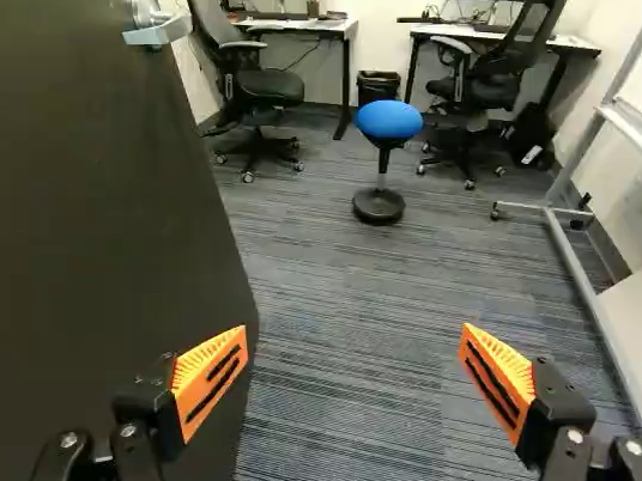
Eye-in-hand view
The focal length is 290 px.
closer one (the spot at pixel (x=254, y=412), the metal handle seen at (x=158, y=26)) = the metal handle seen at (x=158, y=26)
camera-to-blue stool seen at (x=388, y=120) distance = 134 centimetres
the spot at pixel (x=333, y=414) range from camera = 95 centimetres
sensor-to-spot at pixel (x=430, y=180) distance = 206 centimetres
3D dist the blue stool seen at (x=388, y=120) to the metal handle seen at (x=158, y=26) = 107 centimetres
